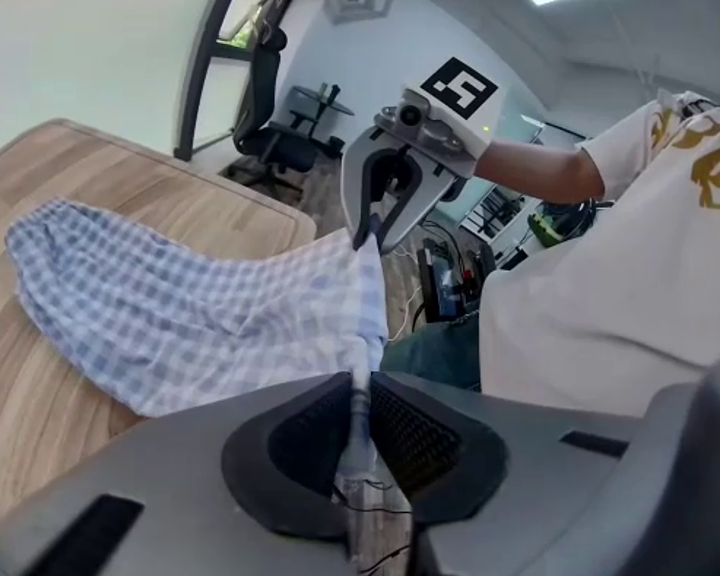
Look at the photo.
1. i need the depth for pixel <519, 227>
Close to 103.8 in.
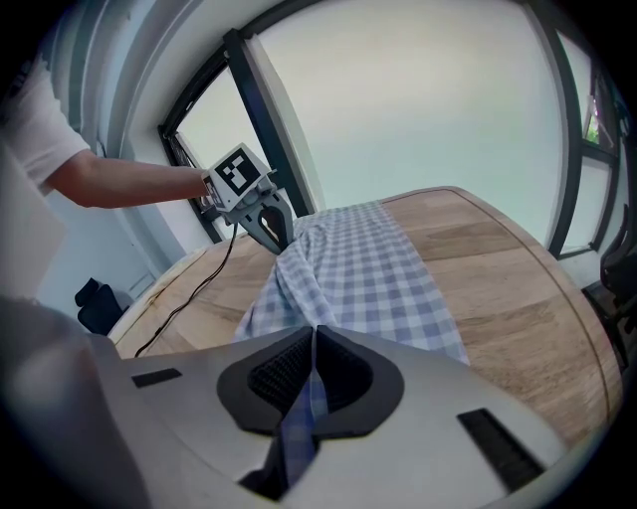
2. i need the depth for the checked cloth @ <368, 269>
Close to 6.9 in.
